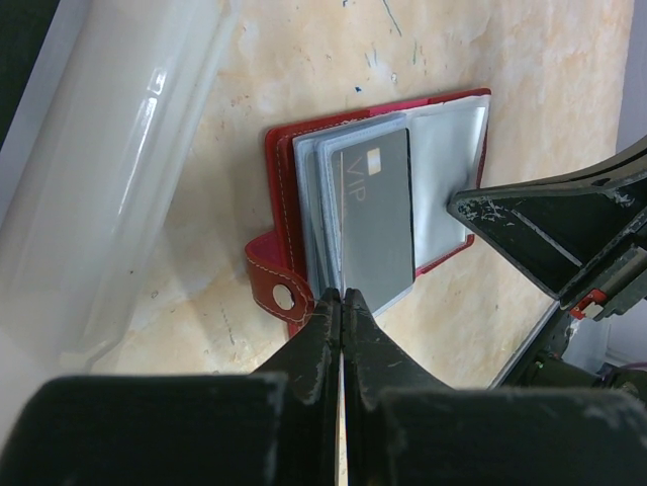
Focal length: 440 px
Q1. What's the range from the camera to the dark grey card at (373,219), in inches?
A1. Around 7.8 inches.

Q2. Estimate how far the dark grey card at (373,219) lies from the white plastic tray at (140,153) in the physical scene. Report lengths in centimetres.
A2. Around 10.1 centimetres.

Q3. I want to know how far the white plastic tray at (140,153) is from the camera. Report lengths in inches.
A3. Around 5.6 inches.

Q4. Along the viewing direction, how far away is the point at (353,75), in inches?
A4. Around 7.6 inches.

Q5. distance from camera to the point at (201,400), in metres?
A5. Around 0.032 metres.

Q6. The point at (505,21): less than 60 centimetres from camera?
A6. Yes.

